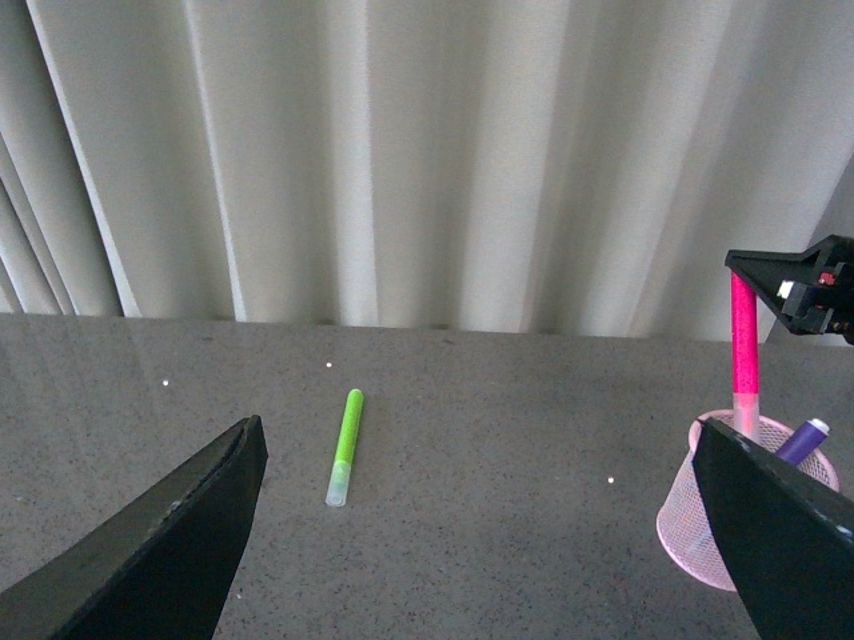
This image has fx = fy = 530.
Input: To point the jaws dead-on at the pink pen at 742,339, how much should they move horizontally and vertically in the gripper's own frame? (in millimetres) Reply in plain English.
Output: To center the pink pen at 742,339 on the tool axis, the gripper moves 190 millimetres right and 104 millimetres down.
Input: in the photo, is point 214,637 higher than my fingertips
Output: No.
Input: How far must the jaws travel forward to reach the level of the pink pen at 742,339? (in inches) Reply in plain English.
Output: For the fingertips to be even with the pink pen at 742,339, the arm must advance 8.1 inches.
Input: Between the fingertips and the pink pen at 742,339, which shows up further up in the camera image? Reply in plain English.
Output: In the camera image, the pink pen at 742,339 appears further up.
